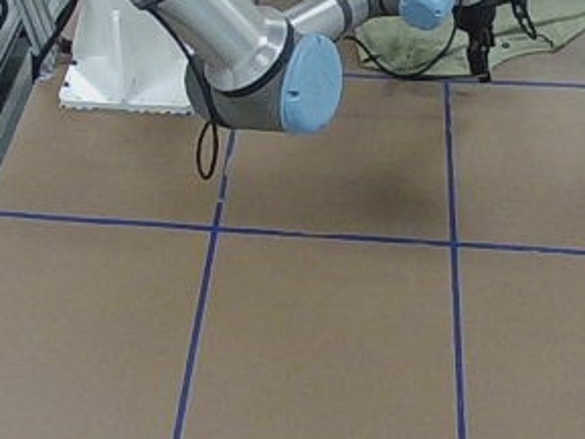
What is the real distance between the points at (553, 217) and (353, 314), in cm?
39.5
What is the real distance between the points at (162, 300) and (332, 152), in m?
0.414
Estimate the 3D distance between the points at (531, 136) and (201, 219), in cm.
63.1
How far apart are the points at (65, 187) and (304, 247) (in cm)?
43.8
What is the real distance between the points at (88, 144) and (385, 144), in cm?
54.2
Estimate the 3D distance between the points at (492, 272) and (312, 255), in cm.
29.3
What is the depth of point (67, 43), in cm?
146.4
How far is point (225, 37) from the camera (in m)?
0.798
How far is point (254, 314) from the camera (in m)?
1.158
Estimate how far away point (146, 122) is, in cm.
139.6
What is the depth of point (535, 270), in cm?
121.1
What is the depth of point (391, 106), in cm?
142.0
